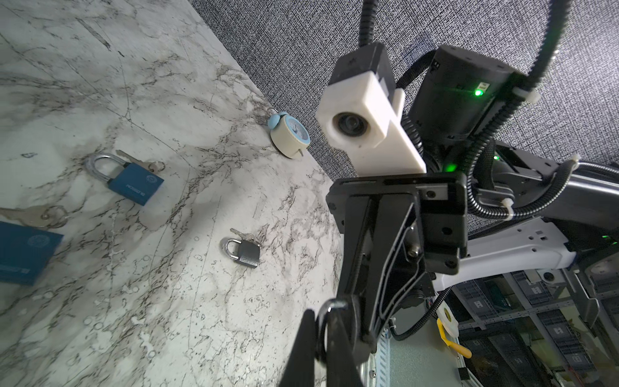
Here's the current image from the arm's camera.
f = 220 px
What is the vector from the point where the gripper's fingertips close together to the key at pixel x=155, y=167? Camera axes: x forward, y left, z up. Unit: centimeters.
(17.4, 20.2, 8.7)
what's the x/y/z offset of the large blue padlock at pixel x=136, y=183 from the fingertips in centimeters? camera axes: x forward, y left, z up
(13.8, 19.5, 6.6)
